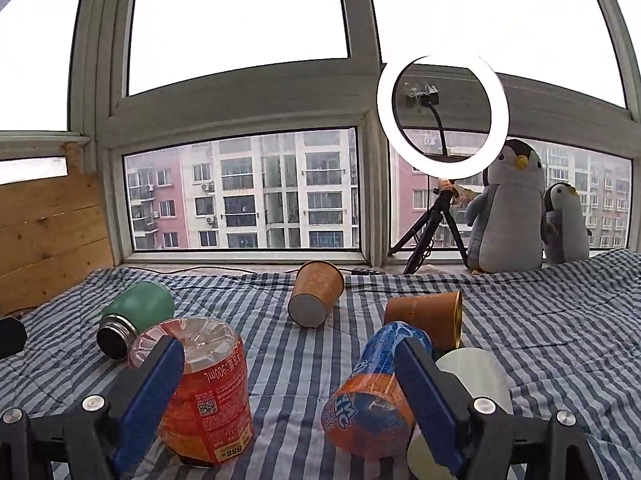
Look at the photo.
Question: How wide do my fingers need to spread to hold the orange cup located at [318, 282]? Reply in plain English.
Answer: From the image, the width of the orange cup located at [318, 282] is estimated at 0.060 meters.

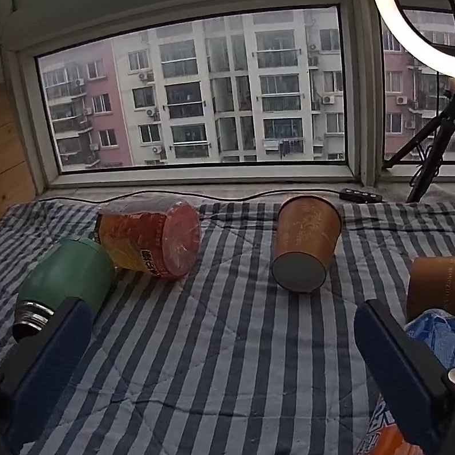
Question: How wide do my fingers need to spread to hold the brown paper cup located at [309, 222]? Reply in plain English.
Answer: From the image, the width of the brown paper cup located at [309, 222] is estimated at 0.060 meters.

